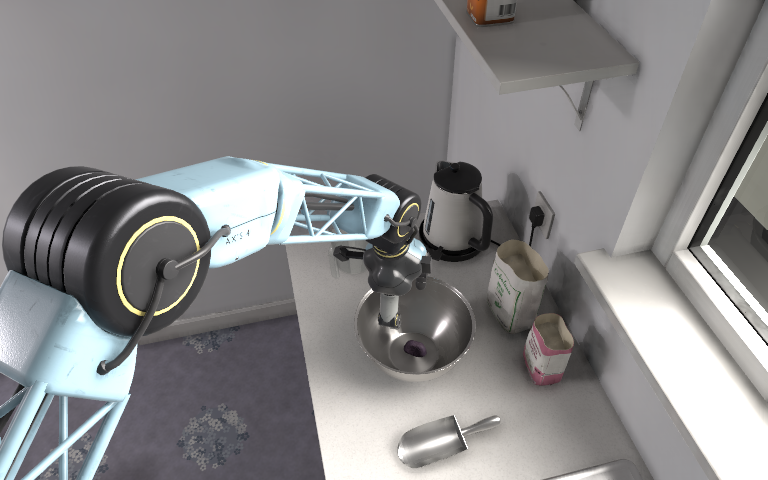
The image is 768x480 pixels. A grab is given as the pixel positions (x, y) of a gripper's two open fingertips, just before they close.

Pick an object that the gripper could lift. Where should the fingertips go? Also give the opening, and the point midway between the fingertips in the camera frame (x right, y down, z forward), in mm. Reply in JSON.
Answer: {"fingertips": [[524, 338], [548, 344]], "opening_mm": 49, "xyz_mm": [319, 212, 1229]}

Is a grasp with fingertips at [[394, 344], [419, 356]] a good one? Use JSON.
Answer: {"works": false, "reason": "finger_hits_object"}

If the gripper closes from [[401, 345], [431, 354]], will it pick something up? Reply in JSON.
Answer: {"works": true}

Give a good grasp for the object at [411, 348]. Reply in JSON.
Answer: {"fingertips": [[396, 350], [434, 354]]}

